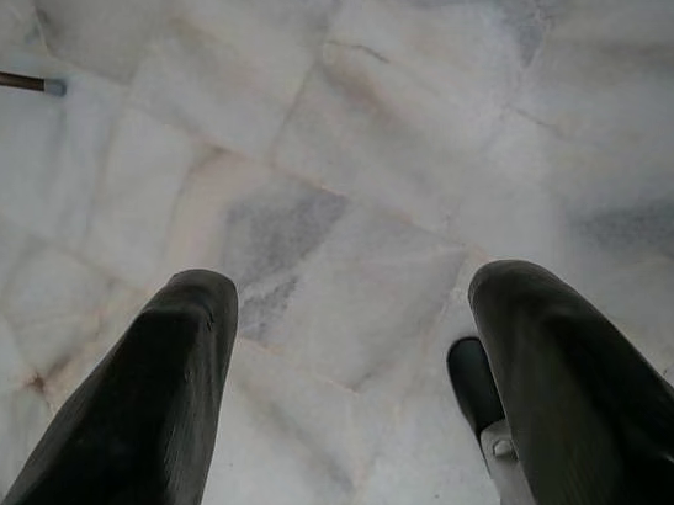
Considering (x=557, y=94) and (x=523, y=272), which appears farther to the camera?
(x=557, y=94)

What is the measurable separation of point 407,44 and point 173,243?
0.449 metres

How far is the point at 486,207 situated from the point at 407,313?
0.176m

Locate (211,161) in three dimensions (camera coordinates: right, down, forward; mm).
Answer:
(-190, -136, 762)

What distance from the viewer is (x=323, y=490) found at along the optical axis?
0.703 metres

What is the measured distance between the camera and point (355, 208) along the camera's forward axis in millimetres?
708

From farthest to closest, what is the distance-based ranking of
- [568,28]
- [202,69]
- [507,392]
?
[202,69]
[568,28]
[507,392]

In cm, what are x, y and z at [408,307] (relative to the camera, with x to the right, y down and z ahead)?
(9.7, 7.5, 68.4)

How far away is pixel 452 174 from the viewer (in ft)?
2.240

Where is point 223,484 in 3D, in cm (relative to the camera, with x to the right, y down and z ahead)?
(-16.9, 34.7, 73.8)

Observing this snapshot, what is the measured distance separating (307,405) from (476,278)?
0.644 m

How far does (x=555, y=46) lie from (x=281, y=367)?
1.867 ft

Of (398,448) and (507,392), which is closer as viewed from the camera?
(507,392)

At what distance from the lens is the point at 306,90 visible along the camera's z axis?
28.78 inches

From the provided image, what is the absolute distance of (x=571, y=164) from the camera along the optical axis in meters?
0.655

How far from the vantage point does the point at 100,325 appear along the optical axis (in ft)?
2.645

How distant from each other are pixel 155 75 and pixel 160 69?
13 millimetres

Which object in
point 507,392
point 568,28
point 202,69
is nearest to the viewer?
point 507,392

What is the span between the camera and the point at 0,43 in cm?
87.6

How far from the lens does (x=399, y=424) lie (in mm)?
680

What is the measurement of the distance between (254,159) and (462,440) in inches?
19.19

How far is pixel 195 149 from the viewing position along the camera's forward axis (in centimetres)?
77.1

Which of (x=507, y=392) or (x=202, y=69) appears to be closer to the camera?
(x=507, y=392)
